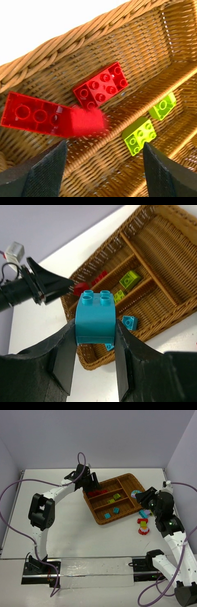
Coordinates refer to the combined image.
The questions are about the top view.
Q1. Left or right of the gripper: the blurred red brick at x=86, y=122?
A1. left

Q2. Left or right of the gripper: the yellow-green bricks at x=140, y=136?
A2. right

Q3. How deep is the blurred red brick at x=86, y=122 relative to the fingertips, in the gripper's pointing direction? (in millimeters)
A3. 42 mm

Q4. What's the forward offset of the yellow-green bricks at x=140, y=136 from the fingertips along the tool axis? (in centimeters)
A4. 7.3 cm

